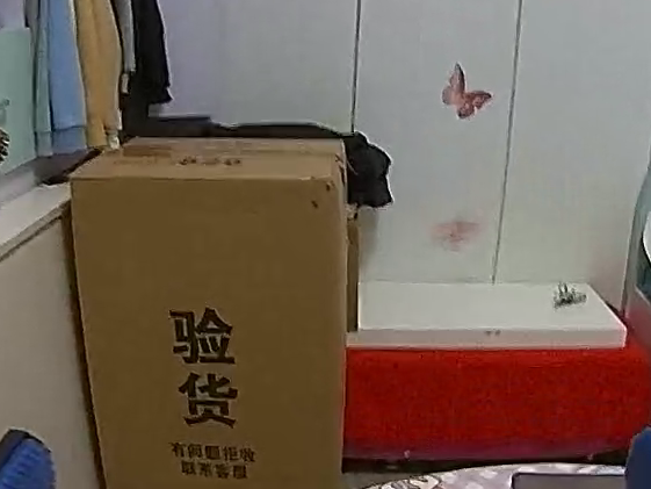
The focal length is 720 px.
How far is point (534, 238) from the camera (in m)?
1.833
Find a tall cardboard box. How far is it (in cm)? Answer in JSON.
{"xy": [209, 250], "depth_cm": 110.5}
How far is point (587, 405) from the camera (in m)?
1.574
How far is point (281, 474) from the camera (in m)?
1.240
